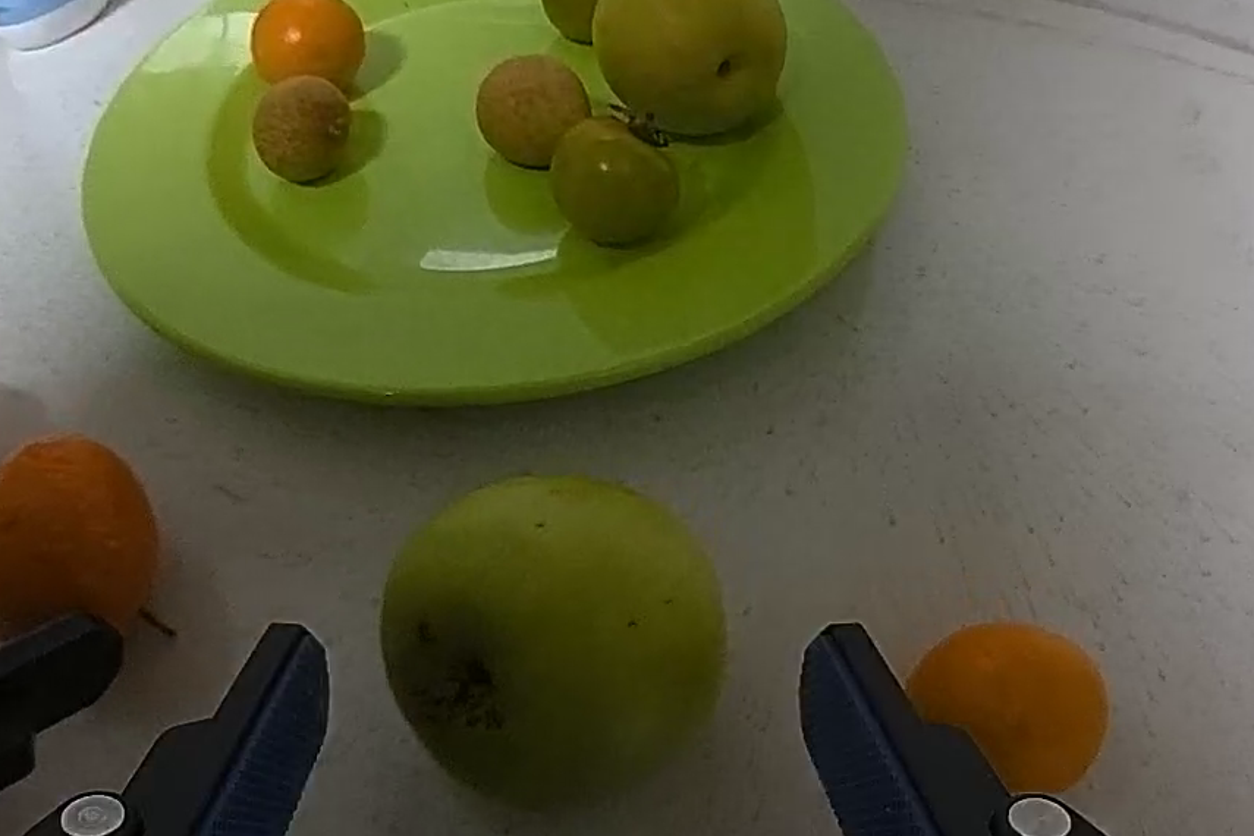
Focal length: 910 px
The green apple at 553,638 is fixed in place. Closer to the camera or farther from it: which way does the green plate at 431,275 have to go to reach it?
Closer.
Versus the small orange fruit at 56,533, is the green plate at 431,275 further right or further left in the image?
Right.
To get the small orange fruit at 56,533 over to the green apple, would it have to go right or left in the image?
Right.
